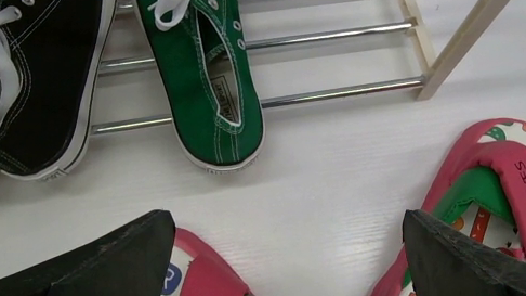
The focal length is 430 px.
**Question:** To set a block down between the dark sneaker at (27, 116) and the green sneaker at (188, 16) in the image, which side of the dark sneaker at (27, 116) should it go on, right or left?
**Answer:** right

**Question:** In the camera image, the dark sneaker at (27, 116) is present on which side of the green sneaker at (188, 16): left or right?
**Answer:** left

